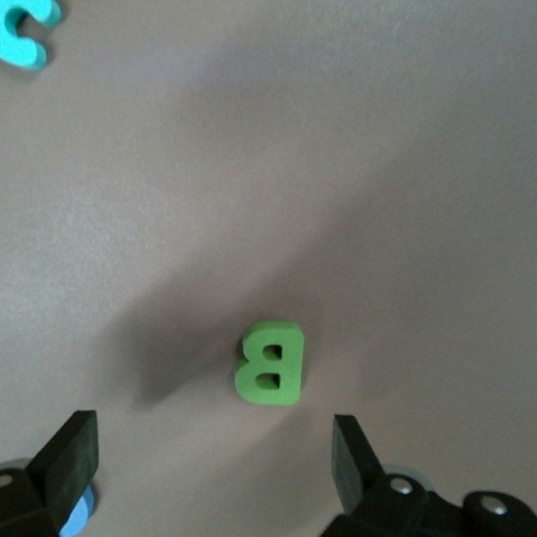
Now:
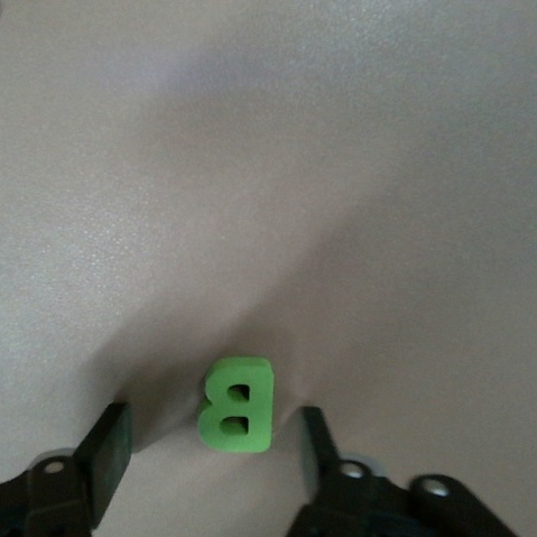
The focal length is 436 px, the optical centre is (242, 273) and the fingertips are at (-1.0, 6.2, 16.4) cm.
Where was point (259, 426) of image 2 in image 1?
[290, 382]
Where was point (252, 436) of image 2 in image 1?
[283, 390]
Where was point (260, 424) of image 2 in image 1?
[291, 380]
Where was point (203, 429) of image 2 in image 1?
[239, 384]
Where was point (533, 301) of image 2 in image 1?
out of view
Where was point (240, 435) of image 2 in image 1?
[272, 389]
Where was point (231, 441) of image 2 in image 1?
[264, 394]
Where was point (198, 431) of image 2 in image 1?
[235, 385]
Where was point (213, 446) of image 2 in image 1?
[248, 399]
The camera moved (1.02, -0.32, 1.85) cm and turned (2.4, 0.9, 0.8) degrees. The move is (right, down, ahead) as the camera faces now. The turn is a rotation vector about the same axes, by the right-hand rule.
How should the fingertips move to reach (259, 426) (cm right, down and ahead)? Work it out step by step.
In image 1: (290, 382)
Lens distortion: small
Without the rotation = (290, 382) rotated by (-2.4, -0.9, -0.8) degrees = (285, 401)
Shift in x = 285 − 259 = 26 px
Pixels from centre = 285 − 242 = 43 px
Depth = (focal length × move right − pixels from centre × move ahead) ÷ shift = (436 × 1.02 − 43 × 1.85) ÷ 26 = (444.72 − 79.55) ÷ 26 = 365.17 ÷ 26 = 14.0 cm
Right of the camera = (x − centre x) × depth ÷ focal length = (259 − 242) × 14.0 ÷ 436 = 0.5 cm
Down from the camera = (y − centre y) × depth ÷ focal length = (426 − 273) × 14.0 ÷ 436 = 4.9 cm
From the fingertips = (right, down, depth) − fingertips = (0.5, 4.9, 14.0) − (-1.0, 6.2, 16.4) = (1.5, -1.3, -2.4) cm
If I closed now, would that point be between the fingertips? maybe
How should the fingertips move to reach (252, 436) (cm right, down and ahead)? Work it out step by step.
In image 1: (283, 390)
Lens distortion: small
Without the rotation = (283, 390) rotated by (-2.4, -0.9, -0.8) degrees = (278, 409)
Shift in y = 409 − 436 = -27 px
Pixels from centre = 409 − 273 = 136 px
Depth = (focal length × move down − pixels from centre × move ahead) ÷ shift = (436 × (-0.32) − 136 × 1.85) ÷ (-27) = (-139.52 − 251.6) ÷ (-27) = -391.12 ÷ (-27) = 14.5 cm
Right of the camera = (x − centre x) × depth ÷ focal length = (252 − 242) × 14.5 ÷ 436 = 0.3 cm
Down from the camera = (y − centre y) × depth ÷ focal length = (436 − 273) × 14.5 ÷ 436 = 5.4 cm
From the fingertips = (right, down, depth) − fingertips = (0.3, 5.4, 14.5) − (-1.0, 6.2, 16.4) = (1.3, -0.8, -1.9) cm
If I closed now, would that point be between the fingertips? yes
